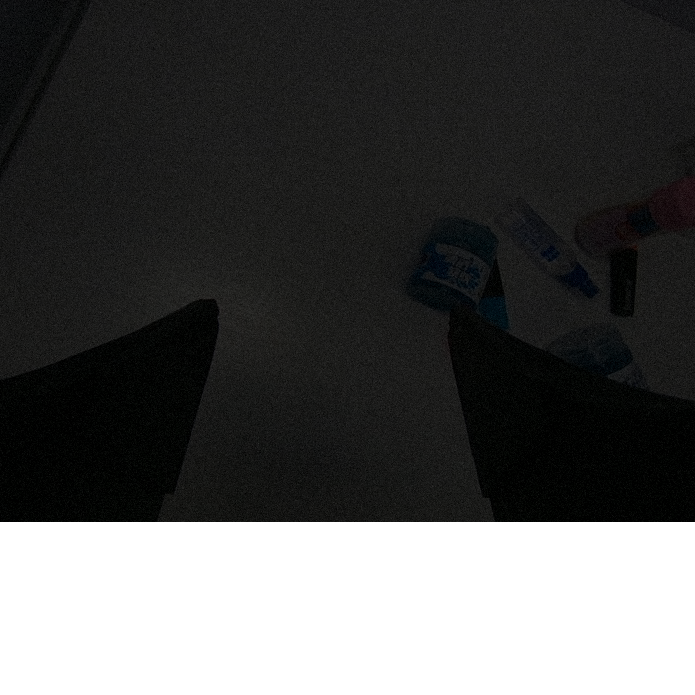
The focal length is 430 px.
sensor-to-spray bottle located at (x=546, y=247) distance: 42.1 cm
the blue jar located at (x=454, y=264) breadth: 6.2 cm
